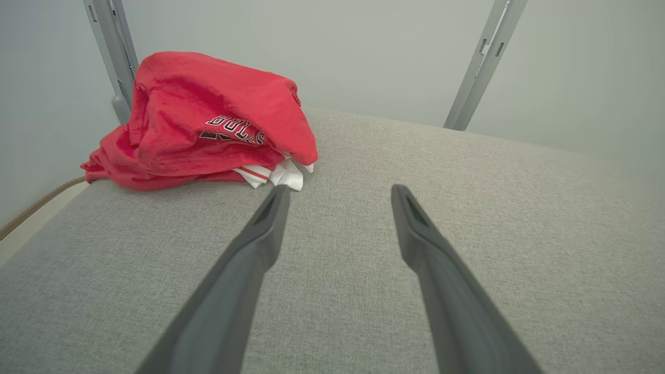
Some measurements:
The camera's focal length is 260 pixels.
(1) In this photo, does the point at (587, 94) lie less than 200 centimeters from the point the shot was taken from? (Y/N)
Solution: Y
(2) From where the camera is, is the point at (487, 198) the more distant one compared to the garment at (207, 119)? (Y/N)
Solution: Y
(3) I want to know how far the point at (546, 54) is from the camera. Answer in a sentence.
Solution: The z-distance from the camera to the point at (546, 54) is 65.4 centimeters.
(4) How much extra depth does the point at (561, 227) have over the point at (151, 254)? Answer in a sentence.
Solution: Along the optical axis, the point at (561, 227) is offset behind the point at (151, 254) by 7.5 centimeters.
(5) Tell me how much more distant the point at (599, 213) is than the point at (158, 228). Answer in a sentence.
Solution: In this image, the point at (599, 213) is behind the point at (158, 228) by roughly 8.7 centimeters.
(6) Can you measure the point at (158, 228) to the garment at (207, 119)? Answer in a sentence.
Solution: The point at (158, 228) and the garment at (207, 119) are 11.4 centimeters apart.
